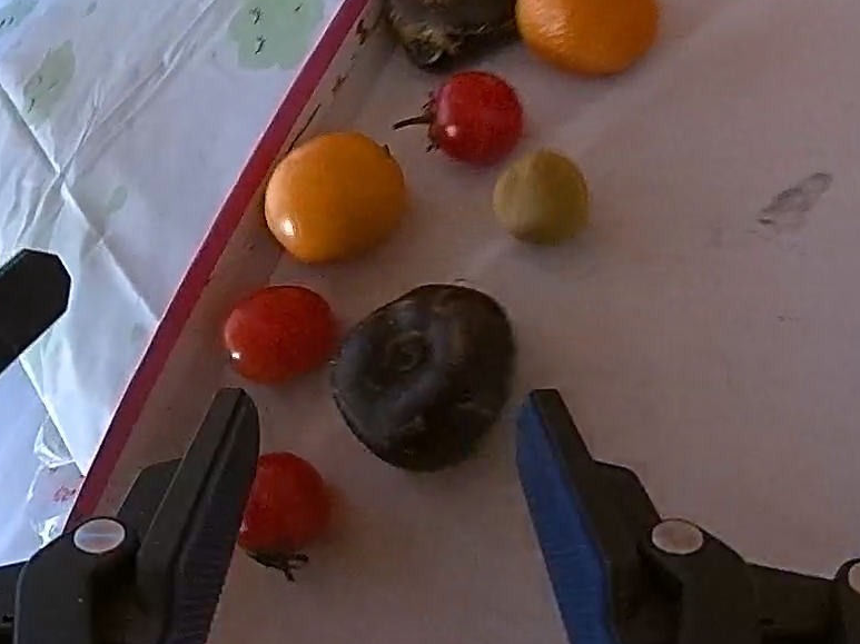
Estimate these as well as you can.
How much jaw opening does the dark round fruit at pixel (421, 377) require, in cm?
4.4cm or so.
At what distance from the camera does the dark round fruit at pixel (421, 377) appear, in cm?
14.8cm or so.
